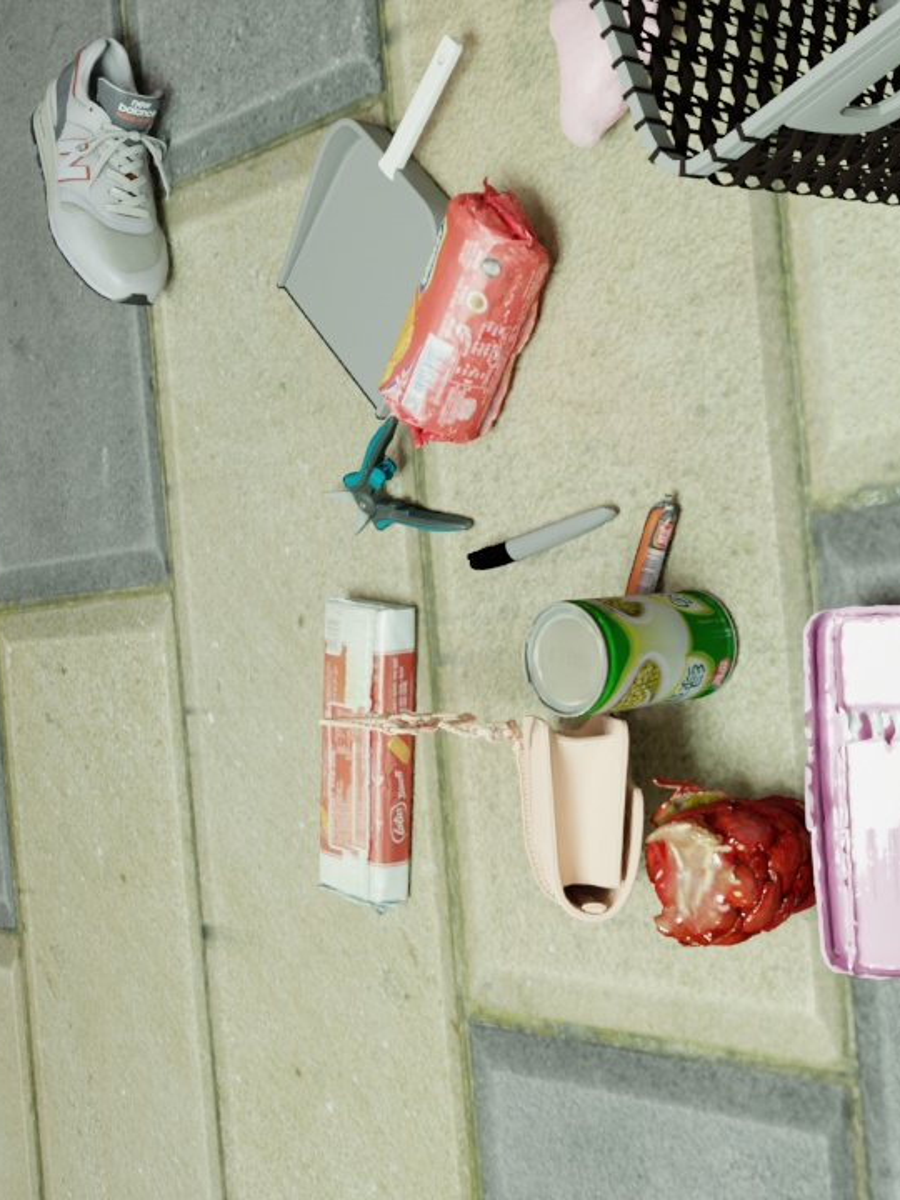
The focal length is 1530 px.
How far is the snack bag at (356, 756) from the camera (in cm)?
113.2
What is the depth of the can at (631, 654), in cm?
89.7
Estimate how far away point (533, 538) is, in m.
1.01
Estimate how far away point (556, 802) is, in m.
0.87
